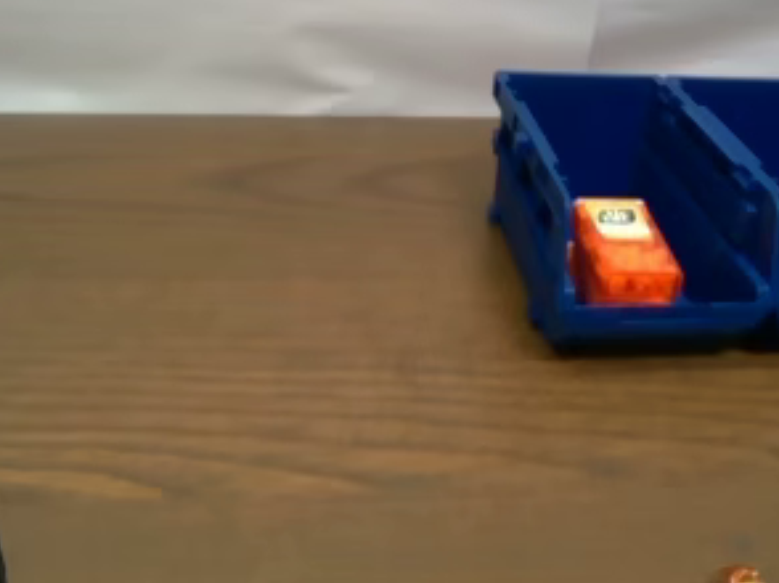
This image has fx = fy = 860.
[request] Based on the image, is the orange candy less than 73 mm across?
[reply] yes
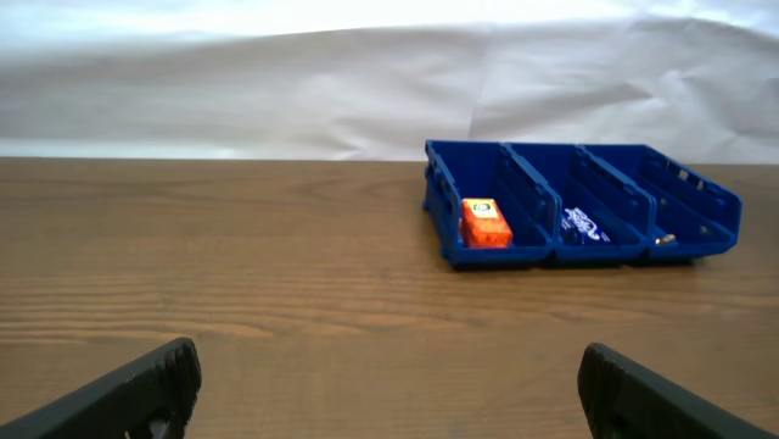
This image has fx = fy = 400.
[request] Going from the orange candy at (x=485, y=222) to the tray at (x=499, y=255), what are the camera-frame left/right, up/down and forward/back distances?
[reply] right 10 mm, down 32 mm and back 13 mm
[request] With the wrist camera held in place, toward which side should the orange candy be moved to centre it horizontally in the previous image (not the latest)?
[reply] left
